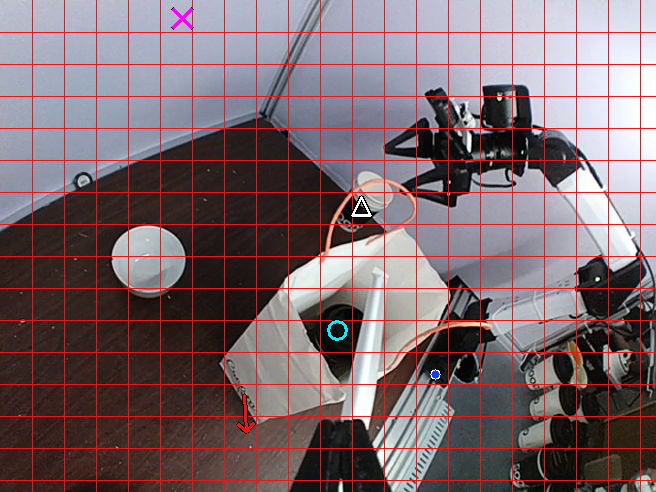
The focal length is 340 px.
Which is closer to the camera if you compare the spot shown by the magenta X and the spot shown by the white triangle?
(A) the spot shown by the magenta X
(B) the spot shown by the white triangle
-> (A) the spot shown by the magenta X
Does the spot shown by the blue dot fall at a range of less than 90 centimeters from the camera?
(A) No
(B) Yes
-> (B) Yes
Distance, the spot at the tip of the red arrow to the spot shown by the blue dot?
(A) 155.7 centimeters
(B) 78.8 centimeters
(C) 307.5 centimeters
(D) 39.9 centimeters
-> (D) 39.9 centimeters
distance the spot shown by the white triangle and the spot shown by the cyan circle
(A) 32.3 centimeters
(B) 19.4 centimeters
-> (A) 32.3 centimeters
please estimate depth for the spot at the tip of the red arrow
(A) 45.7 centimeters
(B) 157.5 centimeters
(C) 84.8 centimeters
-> (A) 45.7 centimeters
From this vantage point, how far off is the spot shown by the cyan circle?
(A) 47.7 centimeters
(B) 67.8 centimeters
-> (A) 47.7 centimeters
